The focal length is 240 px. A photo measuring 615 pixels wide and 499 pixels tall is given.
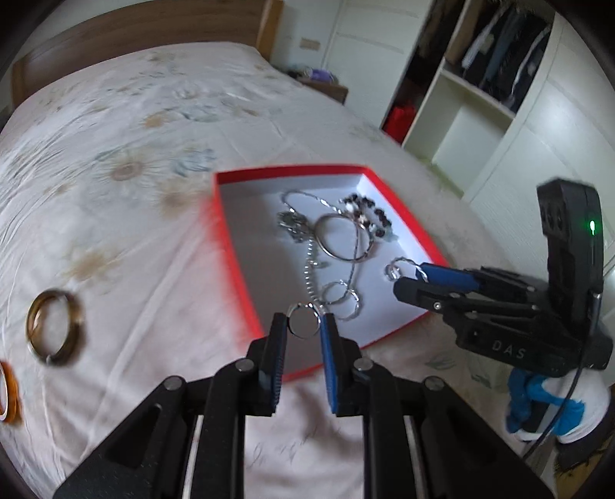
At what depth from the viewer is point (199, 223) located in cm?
21.7

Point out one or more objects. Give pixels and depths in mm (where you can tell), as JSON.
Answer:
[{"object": "amber bangle", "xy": [7, 388]}, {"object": "dark brown bangle", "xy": [51, 332]}, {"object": "small silver ring", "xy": [305, 325]}, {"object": "dark bead bracelet", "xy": [365, 215]}, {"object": "red box", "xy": [225, 230], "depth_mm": 180}]

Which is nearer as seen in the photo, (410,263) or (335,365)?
(335,365)

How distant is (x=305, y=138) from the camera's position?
37.6cm

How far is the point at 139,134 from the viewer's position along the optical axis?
30.2 centimetres

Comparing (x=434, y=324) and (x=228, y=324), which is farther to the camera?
(x=434, y=324)

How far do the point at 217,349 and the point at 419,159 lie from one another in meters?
1.762

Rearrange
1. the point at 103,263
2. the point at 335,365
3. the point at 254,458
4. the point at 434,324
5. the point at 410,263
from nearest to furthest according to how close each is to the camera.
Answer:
the point at 335,365 < the point at 254,458 < the point at 103,263 < the point at 434,324 < the point at 410,263

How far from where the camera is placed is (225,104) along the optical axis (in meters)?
0.442

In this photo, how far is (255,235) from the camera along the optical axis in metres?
0.229

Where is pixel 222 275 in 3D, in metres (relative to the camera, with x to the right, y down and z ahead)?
(-0.070, 0.014, 0.194)

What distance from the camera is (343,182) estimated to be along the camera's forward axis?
0.305m

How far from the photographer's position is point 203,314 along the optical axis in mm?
172

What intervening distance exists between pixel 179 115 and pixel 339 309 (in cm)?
47.4

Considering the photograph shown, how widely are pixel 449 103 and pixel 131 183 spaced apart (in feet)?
5.621

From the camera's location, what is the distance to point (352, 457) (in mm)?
123

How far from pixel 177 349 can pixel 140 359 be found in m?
0.034

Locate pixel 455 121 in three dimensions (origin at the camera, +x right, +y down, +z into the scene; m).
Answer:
(1.095, -0.997, 1.237)
